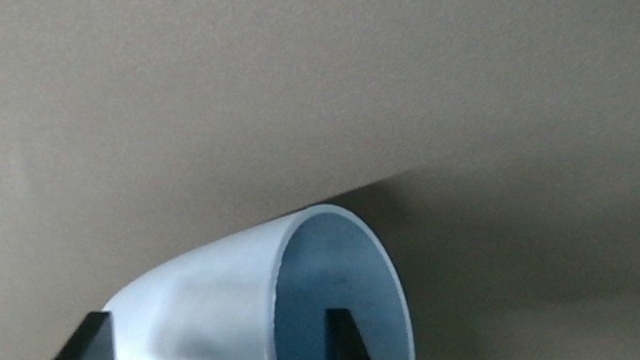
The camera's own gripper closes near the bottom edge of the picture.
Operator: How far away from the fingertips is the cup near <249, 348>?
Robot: I estimate 3.4 centimetres.
